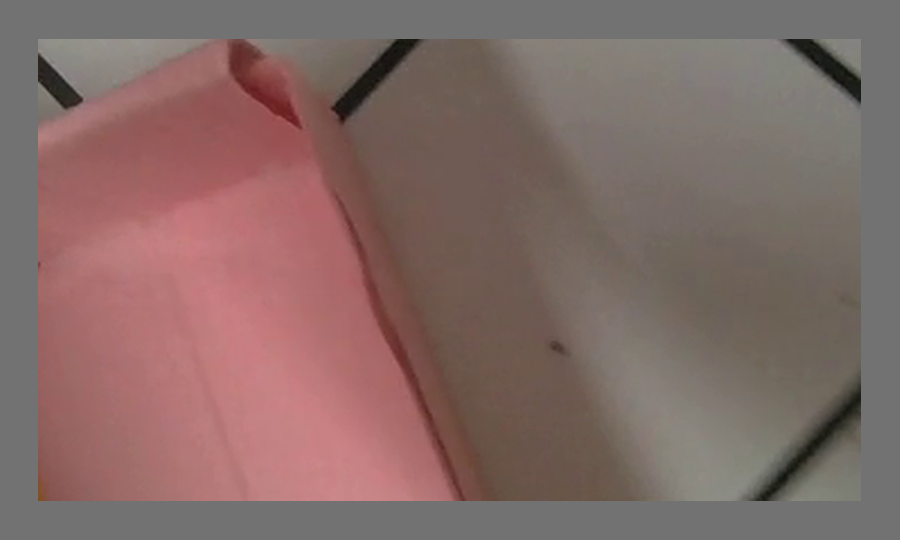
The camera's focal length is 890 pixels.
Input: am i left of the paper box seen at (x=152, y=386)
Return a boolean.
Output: false
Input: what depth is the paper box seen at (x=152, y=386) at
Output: 164 mm
